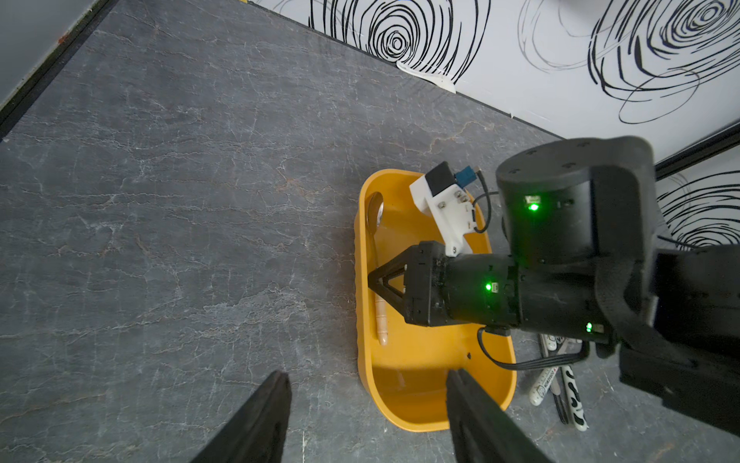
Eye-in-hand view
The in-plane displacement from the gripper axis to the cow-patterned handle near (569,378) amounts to 28 centimetres right and 24 centimetres down.
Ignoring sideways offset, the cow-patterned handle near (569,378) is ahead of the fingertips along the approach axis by 17 centimetres.
